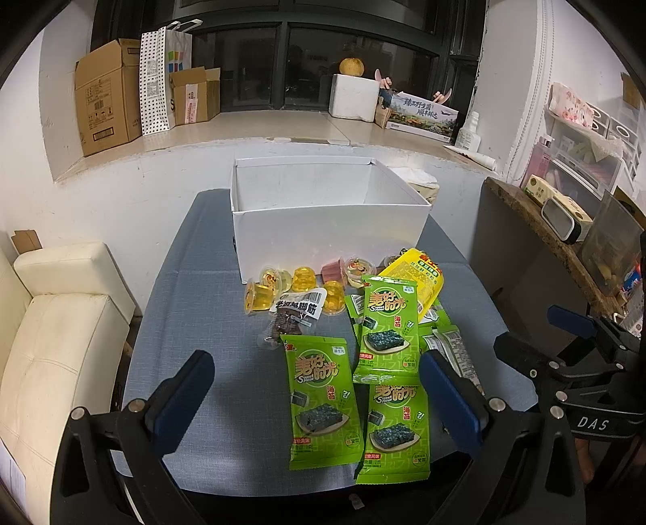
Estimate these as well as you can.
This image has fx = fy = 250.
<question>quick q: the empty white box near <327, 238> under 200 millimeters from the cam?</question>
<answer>Nope</answer>
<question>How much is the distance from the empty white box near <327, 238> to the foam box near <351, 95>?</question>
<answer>727 millimeters</answer>
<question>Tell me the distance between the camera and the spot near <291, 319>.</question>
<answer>294 millimeters</answer>
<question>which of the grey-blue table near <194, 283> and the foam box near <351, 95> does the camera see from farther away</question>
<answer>The foam box</answer>
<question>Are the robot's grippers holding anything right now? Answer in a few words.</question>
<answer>No, nothing</answer>
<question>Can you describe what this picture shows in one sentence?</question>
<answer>Two black robot grippers reach toward a cloth-covered table with an open white box and a pile of packaged snacks, in a room with a cream seat, a window ledge holding boxes and a cluttered side shelf.</answer>
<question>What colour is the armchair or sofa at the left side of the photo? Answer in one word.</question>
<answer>Cream</answer>
